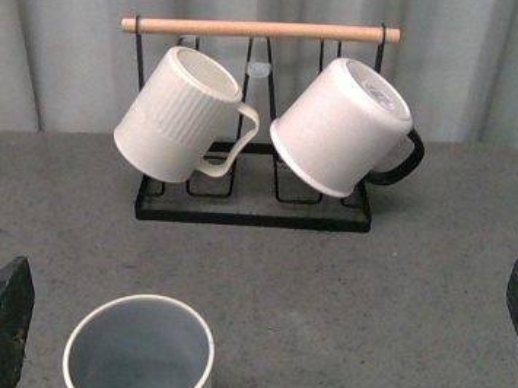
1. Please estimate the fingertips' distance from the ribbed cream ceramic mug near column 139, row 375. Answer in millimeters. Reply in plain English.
The ribbed cream ceramic mug near column 139, row 375 sits 315 millimeters from the gripper's fingertips.
